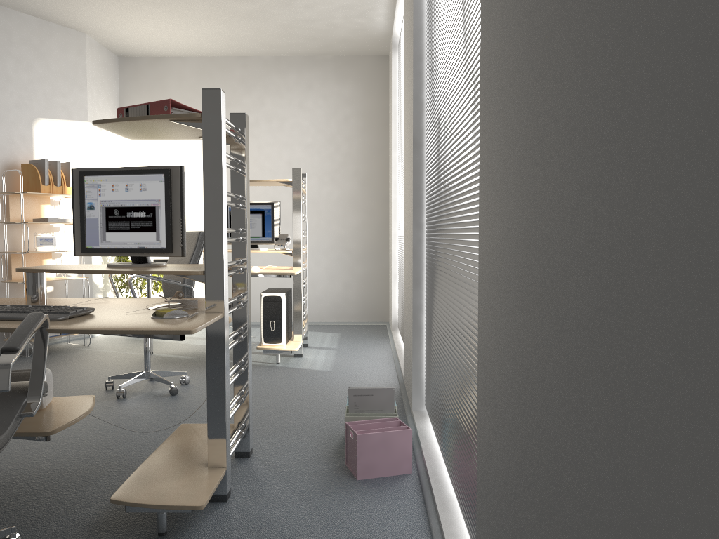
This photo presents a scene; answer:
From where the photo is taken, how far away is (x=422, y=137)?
132 inches

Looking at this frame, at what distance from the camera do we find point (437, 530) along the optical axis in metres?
2.10

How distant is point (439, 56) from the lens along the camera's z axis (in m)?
2.68

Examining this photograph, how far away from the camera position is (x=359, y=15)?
5.60m

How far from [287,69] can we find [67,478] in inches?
208

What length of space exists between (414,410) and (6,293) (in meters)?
3.86

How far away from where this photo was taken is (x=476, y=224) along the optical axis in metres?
1.80

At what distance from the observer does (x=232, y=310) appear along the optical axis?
2601 mm

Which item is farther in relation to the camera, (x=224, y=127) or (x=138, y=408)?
(x=138, y=408)

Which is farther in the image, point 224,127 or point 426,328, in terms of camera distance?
point 426,328

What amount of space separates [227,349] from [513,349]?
5.10 ft

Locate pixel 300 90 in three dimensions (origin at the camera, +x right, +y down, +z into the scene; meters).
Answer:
(-0.66, -1.99, 6.90)

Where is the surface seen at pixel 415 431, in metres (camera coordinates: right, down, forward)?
(0.28, 0.82, 3.15)

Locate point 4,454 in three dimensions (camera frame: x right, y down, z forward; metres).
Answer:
(-1.66, 0.87, 2.91)

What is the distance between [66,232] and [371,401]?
14.1 ft

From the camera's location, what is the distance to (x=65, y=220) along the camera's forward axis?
218 inches

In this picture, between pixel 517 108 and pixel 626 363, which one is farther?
pixel 517 108

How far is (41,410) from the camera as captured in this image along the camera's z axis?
2.65 metres

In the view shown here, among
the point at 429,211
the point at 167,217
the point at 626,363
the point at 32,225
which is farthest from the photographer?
the point at 32,225

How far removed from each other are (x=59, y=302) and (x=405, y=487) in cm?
166

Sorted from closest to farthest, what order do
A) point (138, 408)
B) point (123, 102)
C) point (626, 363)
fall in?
point (626, 363)
point (138, 408)
point (123, 102)

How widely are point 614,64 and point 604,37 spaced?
0.04 meters

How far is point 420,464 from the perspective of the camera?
271 centimetres
